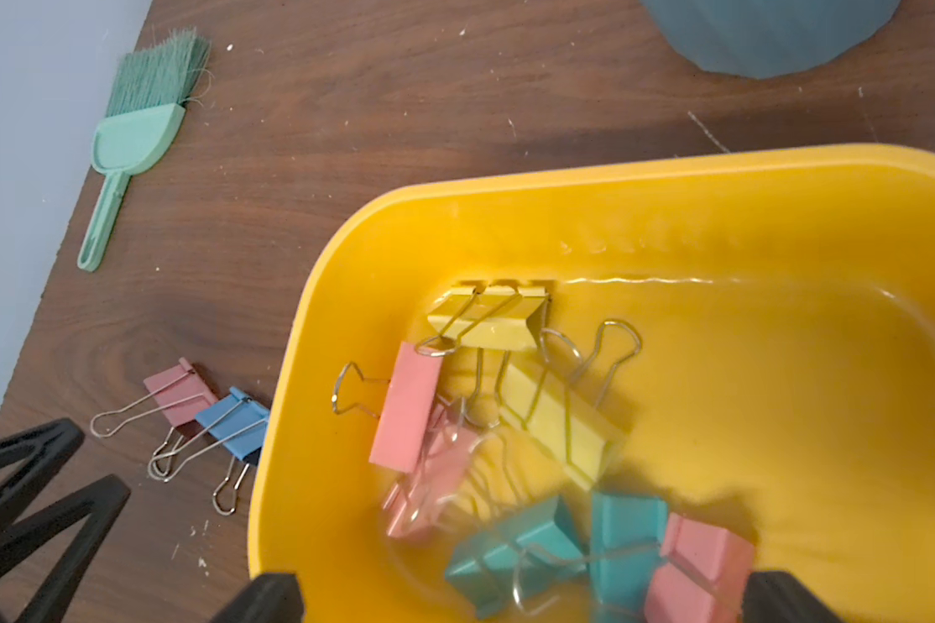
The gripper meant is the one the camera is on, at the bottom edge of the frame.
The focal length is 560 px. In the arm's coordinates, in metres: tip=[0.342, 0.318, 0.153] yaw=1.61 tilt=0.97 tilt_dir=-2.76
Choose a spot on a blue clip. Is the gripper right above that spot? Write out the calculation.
Blue clip: pixel (480, 573)
Spot straight below the gripper: (657, 586)
Error right in the picture: about -0.067 m
Error up in the picture: about 0.004 m
Picture right, in the arm's axes = (cos(yaw), sin(yaw)) = (cos(1.61), sin(1.61)) = (-0.039, 0.999)
Picture up, in the arm's axes = (-sin(yaw), cos(yaw)) = (-0.999, -0.039)
Move = error right * picture right + error up * picture up = -0.067 * (-0.039, 0.999) + 0.004 * (-0.999, -0.039) = (-0.001, -0.067) m
Target = tip + move = (0.342, 0.318) + (-0.001, -0.067) = (0.341, 0.251) m
Length of the move = sqrt((-0.001)^2 + (-0.067)^2) = 0.067 m
Lined up (within 0.02 m)? 0.067 >= 0.02, so no
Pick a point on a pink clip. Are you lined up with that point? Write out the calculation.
Pink clip: pixel (413, 384)
Spot straight below the gripper: (657, 586)
Error right in the picture: about -0.099 m
Error up in the picture: about 0.075 m
Picture right, in the arm's axes = (cos(yaw), sin(yaw)) = (cos(1.61), sin(1.61)) = (-0.039, 0.999)
Picture up, in the arm's axes = (-sin(yaw), cos(yaw)) = (-0.999, -0.039)
Move = error right * picture right + error up * picture up = -0.099 * (-0.039, 0.999) + 0.075 * (-0.999, -0.039) = (-0.071, -0.102) m
Target = tip + move = (0.342, 0.318) + (-0.071, -0.102) = (0.271, 0.216) m
Length of the move = sqrt((-0.071)^2 + (-0.102)^2) = 0.124 m
Lined up (within 0.02 m)? 0.124 >= 0.02, so no
